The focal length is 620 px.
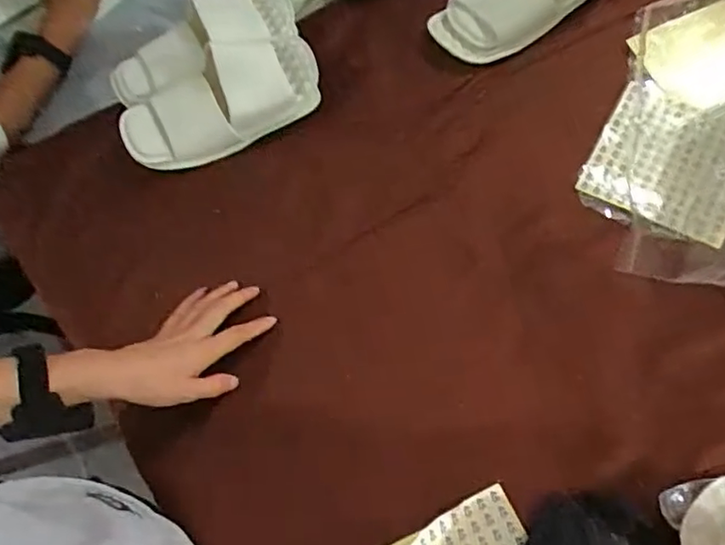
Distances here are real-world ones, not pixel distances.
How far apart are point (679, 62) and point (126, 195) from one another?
664 millimetres

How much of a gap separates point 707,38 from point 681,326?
0.356 meters

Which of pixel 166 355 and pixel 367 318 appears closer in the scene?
pixel 166 355

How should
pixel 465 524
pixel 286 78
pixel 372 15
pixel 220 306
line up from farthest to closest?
1. pixel 372 15
2. pixel 286 78
3. pixel 220 306
4. pixel 465 524

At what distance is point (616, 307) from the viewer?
638mm

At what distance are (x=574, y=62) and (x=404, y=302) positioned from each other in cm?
37.0

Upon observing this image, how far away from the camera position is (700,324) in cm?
62.4

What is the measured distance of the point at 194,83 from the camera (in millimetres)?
680

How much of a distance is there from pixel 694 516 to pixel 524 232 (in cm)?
31.6

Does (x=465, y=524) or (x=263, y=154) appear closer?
(x=465, y=524)

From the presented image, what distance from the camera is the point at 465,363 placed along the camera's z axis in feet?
2.220

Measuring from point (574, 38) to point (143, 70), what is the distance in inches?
20.69

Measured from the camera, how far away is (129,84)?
733 millimetres

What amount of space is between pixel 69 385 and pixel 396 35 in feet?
1.775

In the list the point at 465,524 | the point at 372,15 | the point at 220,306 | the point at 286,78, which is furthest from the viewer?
the point at 372,15

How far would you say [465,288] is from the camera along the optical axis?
0.699 meters

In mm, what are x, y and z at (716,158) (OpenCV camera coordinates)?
(386, -124, 678)

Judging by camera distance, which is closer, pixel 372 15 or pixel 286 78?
pixel 286 78

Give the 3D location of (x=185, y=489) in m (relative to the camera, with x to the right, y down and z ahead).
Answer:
(-0.177, 0.216, 0.622)

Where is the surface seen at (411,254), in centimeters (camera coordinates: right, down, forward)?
(5.7, -2.1, 73.1)

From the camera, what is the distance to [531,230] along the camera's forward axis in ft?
2.252

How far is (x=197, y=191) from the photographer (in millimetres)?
714

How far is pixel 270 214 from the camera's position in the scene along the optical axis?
0.730m
